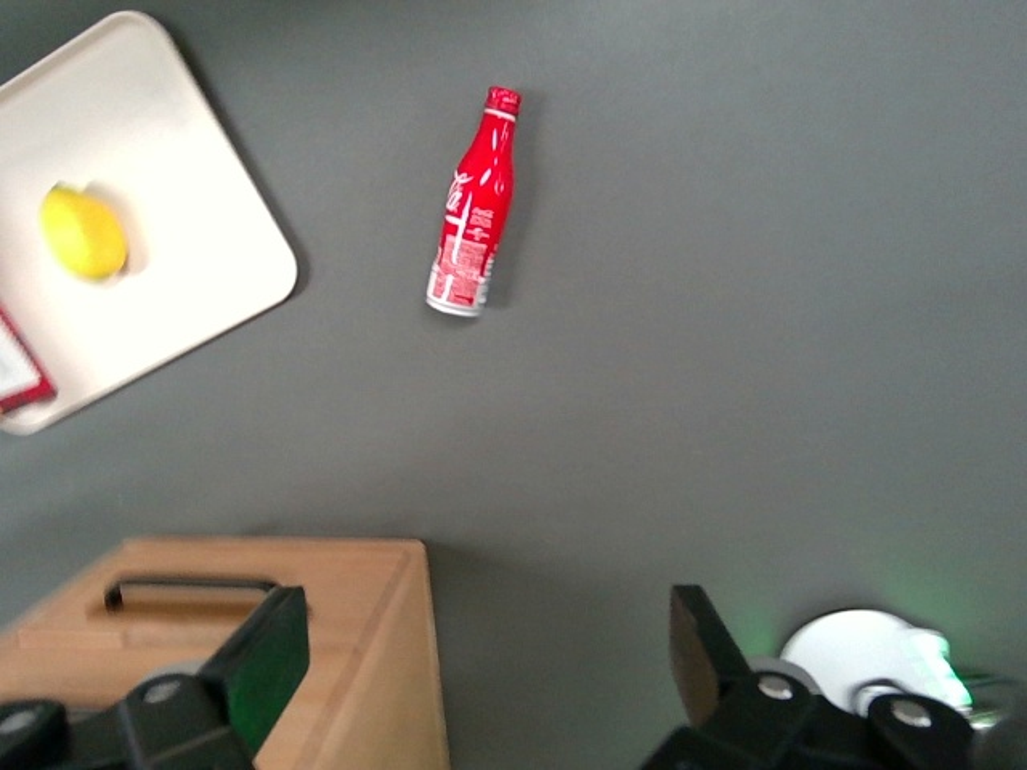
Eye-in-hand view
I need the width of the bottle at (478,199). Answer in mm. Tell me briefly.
The bottle at (478,199) is roughly 49 mm across.
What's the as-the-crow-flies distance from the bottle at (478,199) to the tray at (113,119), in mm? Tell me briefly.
The distance of the bottle at (478,199) from the tray at (113,119) is about 344 mm.
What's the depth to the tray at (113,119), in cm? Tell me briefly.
From where the picture was taken, the tray at (113,119) is about 54.7 cm away.
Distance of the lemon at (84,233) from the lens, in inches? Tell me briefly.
The depth of the lemon at (84,233) is 21.0 in.
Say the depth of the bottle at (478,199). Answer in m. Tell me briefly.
The range from the camera to the bottle at (478,199) is 0.502 m.
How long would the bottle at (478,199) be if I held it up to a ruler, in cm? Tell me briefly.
Measured end to end, the bottle at (478,199) is approximately 18.6 cm.
